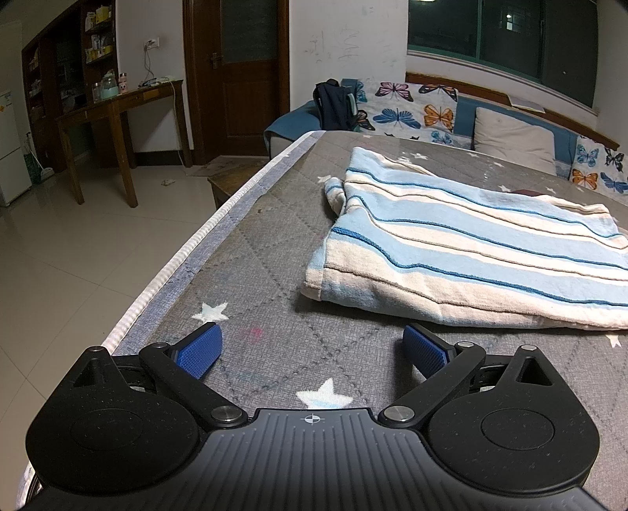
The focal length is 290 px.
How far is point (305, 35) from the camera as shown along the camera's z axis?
1603 mm

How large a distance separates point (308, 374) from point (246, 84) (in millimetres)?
2530

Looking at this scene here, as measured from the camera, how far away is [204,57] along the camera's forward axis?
189.5 centimetres

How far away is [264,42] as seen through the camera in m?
1.847

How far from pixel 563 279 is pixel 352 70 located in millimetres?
2007

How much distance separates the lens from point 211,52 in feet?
6.309

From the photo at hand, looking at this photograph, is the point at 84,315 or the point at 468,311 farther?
the point at 84,315

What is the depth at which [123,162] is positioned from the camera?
1.586 meters

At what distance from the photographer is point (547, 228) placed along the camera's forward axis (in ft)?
0.769

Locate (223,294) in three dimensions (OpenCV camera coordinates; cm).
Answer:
(-6.0, 2.3, 19.1)

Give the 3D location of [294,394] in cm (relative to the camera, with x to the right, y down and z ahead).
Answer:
(-0.9, 6.8, 13.7)

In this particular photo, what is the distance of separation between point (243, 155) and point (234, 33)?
3.714ft

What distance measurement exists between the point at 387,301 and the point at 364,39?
81.29 inches

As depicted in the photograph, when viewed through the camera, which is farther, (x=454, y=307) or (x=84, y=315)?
(x=84, y=315)

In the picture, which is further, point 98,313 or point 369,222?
point 98,313

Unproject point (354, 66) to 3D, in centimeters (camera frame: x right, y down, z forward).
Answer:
(29.3, -131.6, 168.2)

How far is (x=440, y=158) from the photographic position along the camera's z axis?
0.436 m

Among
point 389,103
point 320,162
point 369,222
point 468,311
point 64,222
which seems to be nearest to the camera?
point 468,311

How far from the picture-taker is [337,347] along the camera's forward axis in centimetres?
16.0

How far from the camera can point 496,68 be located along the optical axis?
6.048ft

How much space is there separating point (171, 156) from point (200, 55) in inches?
37.78

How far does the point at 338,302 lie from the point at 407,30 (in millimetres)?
2092

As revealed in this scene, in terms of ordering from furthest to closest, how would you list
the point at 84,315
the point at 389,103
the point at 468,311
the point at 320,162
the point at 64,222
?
the point at 64,222 > the point at 389,103 > the point at 84,315 > the point at 320,162 > the point at 468,311
